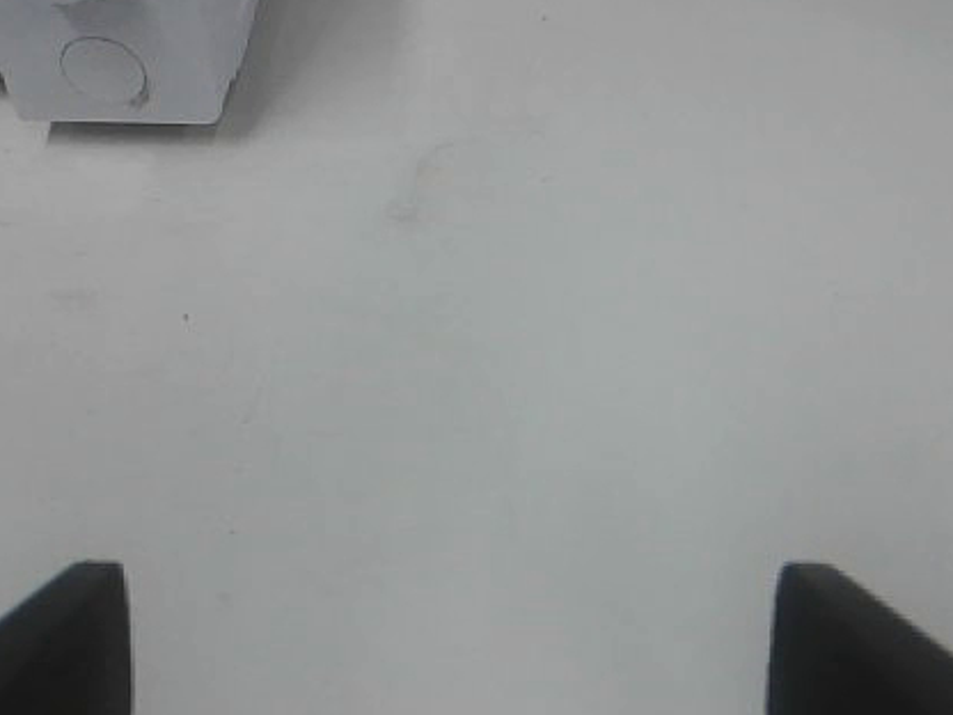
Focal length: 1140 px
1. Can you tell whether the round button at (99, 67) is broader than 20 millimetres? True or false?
True.
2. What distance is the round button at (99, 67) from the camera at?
19 inches.
